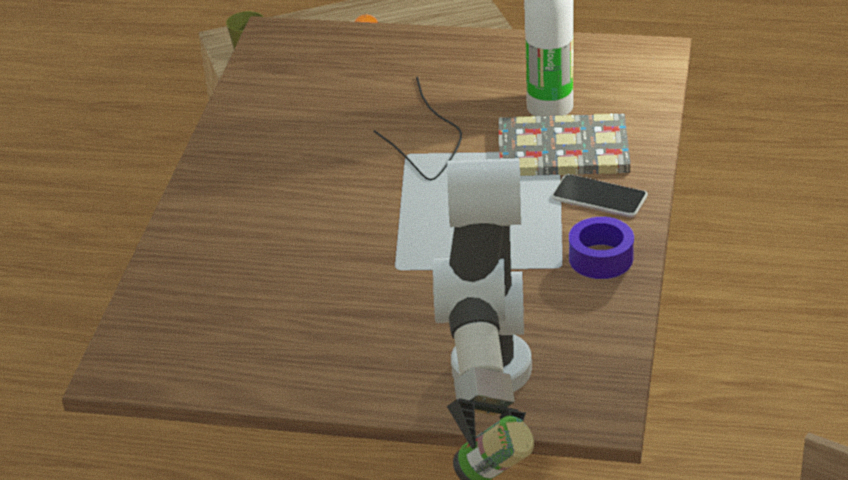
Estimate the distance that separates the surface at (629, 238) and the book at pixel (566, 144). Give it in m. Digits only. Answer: 0.33
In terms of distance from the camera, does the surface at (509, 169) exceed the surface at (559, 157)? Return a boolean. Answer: False
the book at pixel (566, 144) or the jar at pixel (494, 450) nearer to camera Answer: jar
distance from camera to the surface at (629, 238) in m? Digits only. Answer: 2.97
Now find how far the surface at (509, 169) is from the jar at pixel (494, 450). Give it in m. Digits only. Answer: 0.40
